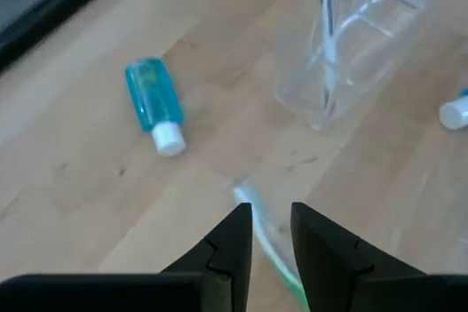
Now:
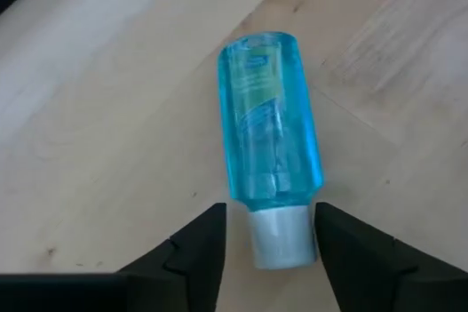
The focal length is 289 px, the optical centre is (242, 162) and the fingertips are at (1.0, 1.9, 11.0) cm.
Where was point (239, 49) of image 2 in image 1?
[135, 65]
